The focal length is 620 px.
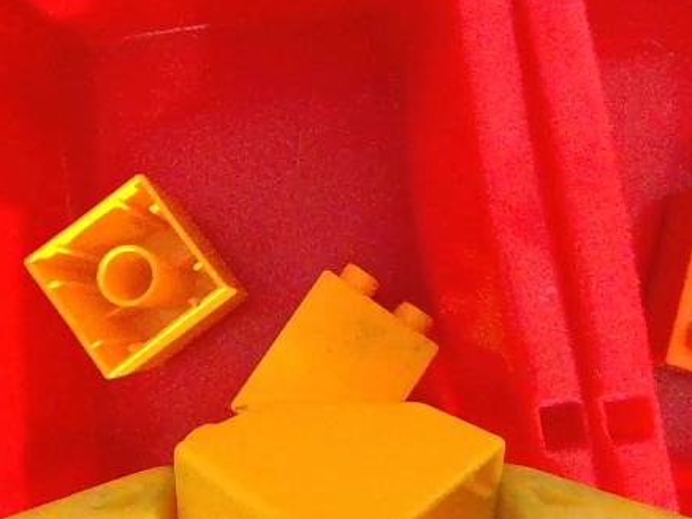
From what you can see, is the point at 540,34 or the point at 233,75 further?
the point at 233,75

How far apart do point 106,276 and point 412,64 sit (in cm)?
8.9

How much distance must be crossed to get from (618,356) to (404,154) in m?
0.094

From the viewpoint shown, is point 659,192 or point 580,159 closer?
point 580,159

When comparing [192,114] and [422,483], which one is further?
[192,114]

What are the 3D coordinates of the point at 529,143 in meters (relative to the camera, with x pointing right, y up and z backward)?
(0.030, 0.019, -0.102)

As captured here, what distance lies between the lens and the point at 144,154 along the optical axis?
175 millimetres

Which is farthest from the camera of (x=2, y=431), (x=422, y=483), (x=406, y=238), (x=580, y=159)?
(x=406, y=238)

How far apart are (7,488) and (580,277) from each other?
0.385 ft

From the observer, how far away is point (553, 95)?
0.328 ft

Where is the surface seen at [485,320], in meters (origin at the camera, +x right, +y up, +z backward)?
(0.026, -0.011, -0.115)

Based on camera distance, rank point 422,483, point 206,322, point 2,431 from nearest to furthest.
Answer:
point 422,483 < point 2,431 < point 206,322

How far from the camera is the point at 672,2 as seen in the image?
0.587ft

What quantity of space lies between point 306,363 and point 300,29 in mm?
95

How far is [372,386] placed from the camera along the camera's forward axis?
138 millimetres

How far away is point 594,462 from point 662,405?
0.283 feet

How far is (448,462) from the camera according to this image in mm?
77

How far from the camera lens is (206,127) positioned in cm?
17.6

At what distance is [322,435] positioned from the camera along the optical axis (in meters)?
0.081

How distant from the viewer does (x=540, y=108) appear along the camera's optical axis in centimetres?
10.1

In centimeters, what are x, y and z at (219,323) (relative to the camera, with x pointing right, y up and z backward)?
(-3.5, -1.8, -17.0)

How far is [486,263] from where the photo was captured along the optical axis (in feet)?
0.354

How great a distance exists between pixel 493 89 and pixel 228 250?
0.094 metres
